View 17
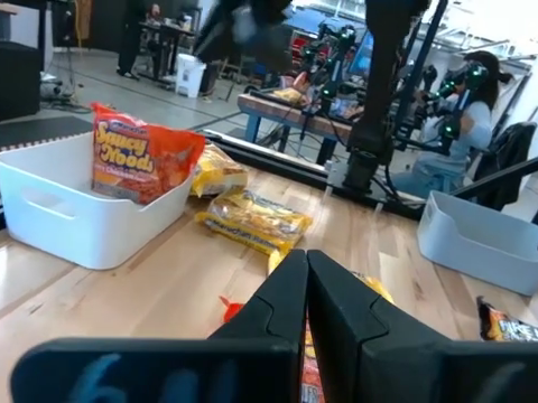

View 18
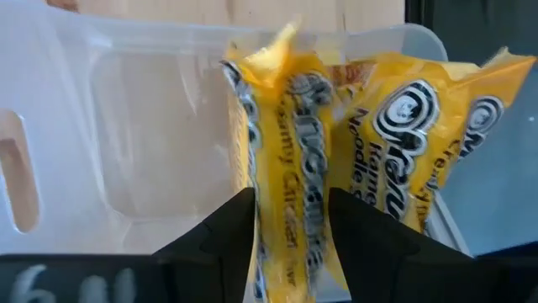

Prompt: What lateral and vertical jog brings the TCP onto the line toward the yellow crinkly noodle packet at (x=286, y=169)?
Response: 0.5 cm to the left, then 1.9 cm up

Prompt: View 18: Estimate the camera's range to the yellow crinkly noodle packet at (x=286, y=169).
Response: ~9.3 cm

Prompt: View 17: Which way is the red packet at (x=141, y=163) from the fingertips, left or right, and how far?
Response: 18.1 cm to the left

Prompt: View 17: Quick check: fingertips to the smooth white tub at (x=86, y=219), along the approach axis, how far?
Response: ~20.2 cm

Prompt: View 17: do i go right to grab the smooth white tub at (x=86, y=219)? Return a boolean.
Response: False

